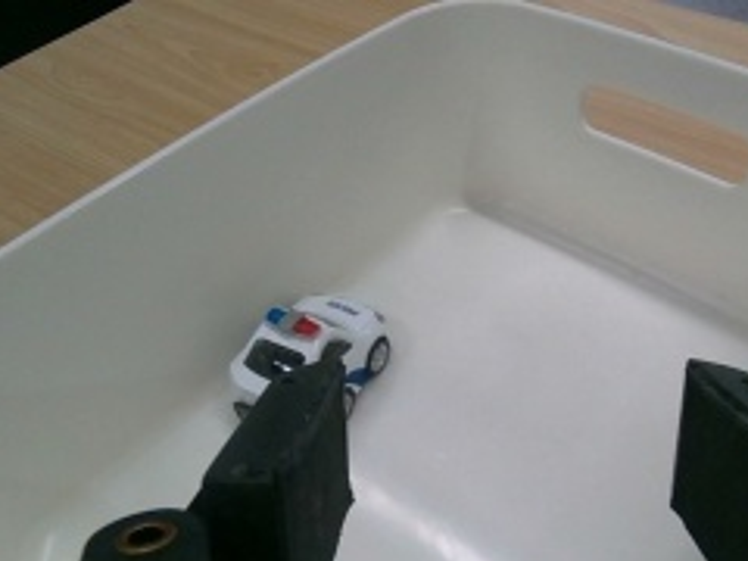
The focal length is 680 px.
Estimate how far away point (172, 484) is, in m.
0.245
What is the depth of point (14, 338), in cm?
19.9
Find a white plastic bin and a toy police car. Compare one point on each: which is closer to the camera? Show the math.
White plastic bin: pixel (412, 182), depth: about 30.0 cm
Toy police car: pixel (316, 331), depth: about 23.7 cm
Depths: 23.7 < 30.0
Closer: toy police car
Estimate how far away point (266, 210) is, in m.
0.249
